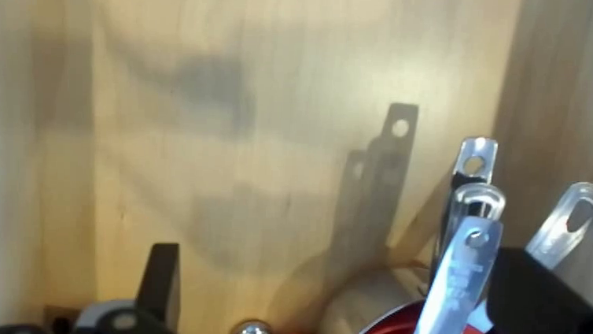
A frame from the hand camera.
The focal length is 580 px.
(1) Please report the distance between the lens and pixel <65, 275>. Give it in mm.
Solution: 264 millimetres
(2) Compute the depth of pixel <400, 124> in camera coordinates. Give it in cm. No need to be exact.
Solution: 28 centimetres
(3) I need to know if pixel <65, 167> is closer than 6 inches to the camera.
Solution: No
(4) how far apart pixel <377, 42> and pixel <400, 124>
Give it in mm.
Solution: 40 millimetres
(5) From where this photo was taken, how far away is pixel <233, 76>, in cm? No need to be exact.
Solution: 25 centimetres
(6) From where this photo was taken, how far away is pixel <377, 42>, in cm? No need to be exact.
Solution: 26 centimetres
